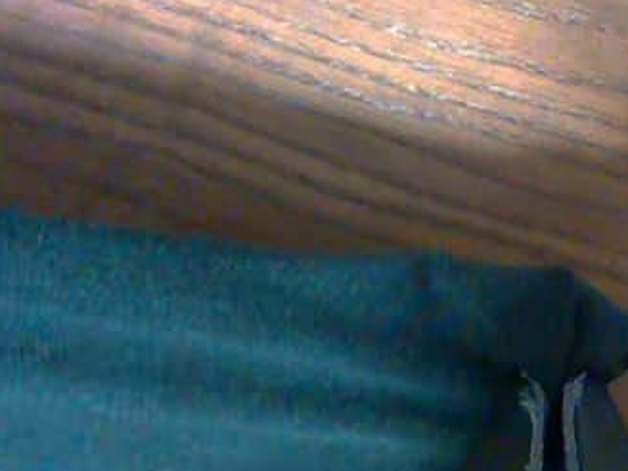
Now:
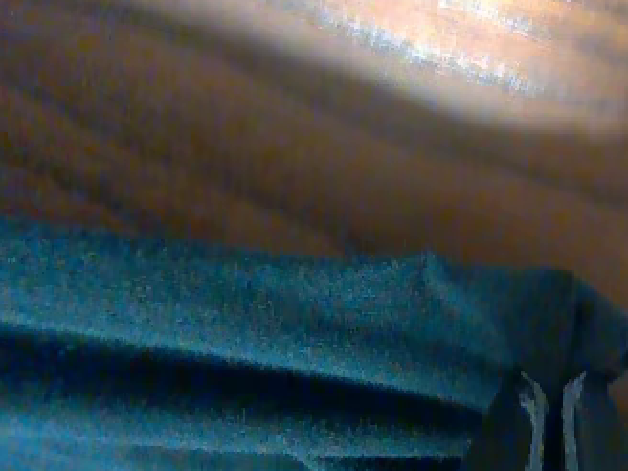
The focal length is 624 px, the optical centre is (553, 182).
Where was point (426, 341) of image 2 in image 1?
moved
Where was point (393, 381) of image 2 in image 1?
moved
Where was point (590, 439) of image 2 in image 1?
on the gripper
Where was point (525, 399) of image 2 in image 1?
on the gripper
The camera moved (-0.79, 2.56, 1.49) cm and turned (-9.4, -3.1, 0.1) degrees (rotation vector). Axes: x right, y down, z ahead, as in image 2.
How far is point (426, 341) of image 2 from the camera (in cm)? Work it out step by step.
In image 1: it moved, so can't triangulate
Depth ~ 12.7 cm
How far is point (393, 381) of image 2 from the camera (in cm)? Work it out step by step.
In image 1: it moved, so can't triangulate
Depth ~ 13.0 cm
